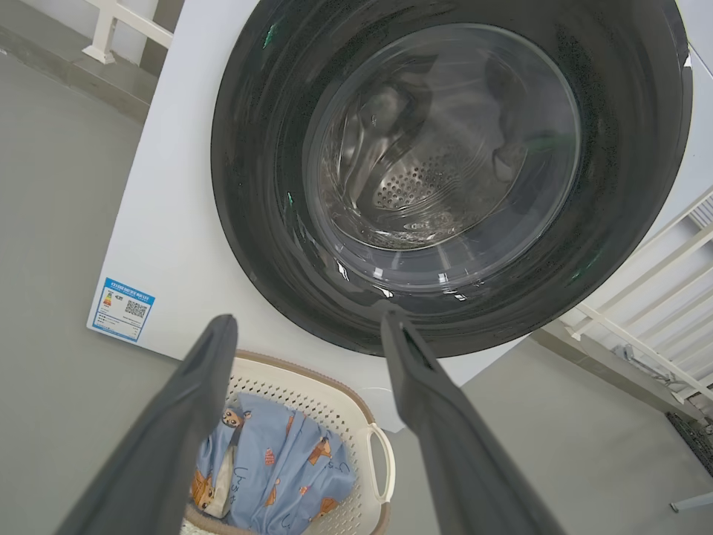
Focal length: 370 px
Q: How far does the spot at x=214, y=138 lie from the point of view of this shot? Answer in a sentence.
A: Its depth is about 13.1 in.
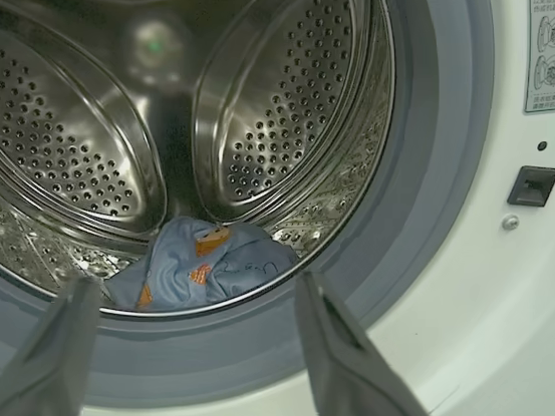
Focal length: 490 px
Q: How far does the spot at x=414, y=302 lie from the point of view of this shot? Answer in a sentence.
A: Its depth is about 11.7 in.
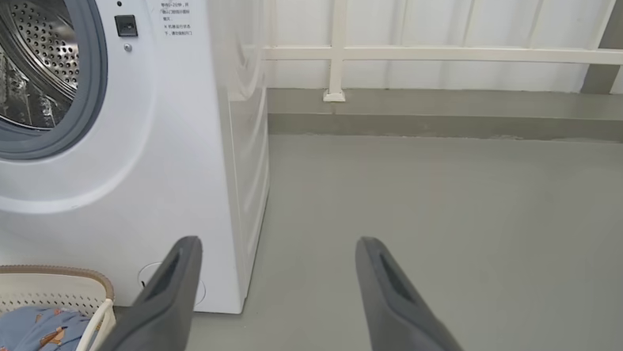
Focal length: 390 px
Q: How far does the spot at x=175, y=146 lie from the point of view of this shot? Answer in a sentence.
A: Its depth is about 17.6 in.
